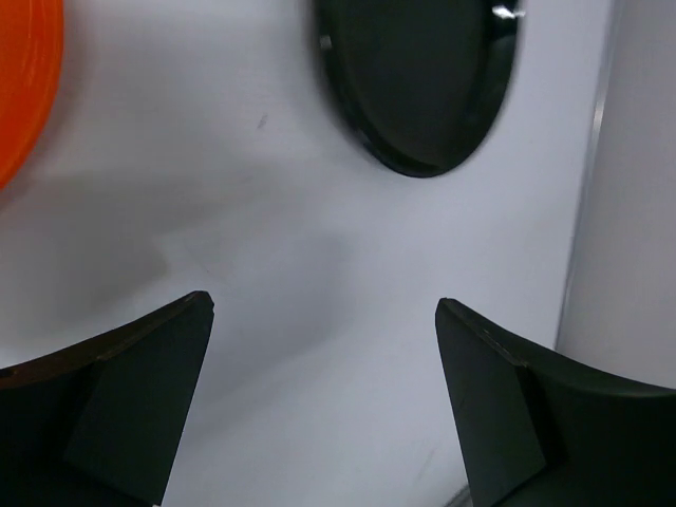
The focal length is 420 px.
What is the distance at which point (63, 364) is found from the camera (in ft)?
0.271

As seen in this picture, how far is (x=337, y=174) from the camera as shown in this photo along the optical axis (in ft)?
0.655

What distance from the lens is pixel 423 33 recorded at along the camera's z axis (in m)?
0.209

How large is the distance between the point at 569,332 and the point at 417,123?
17.06 inches

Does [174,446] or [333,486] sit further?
[333,486]

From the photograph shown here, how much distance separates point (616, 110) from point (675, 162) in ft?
0.271

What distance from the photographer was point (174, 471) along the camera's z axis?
180mm

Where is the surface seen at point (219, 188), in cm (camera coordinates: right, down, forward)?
(-4.7, -2.7, 16.3)

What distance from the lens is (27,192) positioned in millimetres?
124

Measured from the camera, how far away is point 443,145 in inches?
9.03

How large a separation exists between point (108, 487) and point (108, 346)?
0.097 ft

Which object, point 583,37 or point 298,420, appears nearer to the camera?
point 298,420

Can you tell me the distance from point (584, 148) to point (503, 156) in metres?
0.148

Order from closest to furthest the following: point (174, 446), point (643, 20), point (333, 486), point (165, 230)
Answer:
point (174, 446) < point (165, 230) < point (333, 486) < point (643, 20)

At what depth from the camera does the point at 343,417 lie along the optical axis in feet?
0.809

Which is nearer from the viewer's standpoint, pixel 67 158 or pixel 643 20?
pixel 67 158

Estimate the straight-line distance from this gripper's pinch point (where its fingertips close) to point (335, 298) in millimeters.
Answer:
69

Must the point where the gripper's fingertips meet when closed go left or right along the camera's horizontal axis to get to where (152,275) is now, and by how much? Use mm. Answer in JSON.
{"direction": "left", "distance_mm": 63}

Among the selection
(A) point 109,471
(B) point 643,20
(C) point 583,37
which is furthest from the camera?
(B) point 643,20

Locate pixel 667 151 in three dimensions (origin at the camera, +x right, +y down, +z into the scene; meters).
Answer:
(0.342, -0.110, 0.426)

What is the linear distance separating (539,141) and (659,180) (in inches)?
8.51

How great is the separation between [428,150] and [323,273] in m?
0.086

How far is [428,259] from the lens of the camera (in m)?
0.263

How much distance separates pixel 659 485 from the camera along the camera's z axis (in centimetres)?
5.1

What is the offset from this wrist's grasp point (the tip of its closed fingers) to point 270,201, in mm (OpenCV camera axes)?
(-23, -41, 30)

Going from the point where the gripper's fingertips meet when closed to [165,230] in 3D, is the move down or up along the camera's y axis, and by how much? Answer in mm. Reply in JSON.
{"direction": "up", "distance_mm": 26}

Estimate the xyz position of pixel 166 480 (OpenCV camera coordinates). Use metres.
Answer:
(-0.049, 0.063, 0.116)
